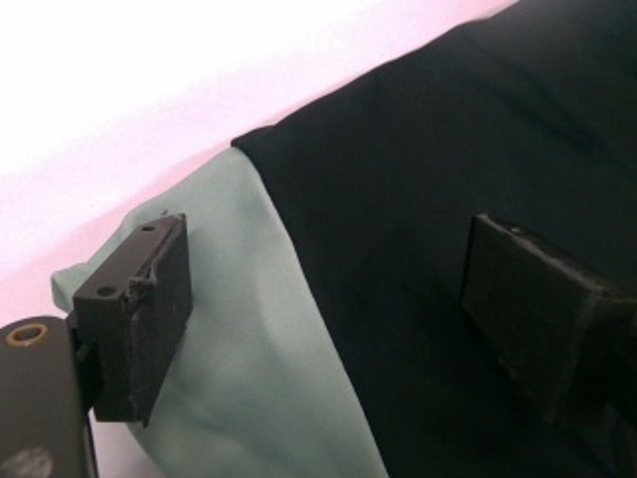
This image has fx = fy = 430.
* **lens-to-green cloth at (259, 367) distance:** 9.2 cm
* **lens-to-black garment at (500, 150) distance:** 16.7 cm
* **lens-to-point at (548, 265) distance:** 7.9 cm
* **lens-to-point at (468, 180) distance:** 15.4 cm
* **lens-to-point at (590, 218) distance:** 15.6 cm
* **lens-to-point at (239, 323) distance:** 9.6 cm
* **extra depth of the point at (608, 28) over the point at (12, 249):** 7.3 cm
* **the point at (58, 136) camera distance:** 14.0 cm
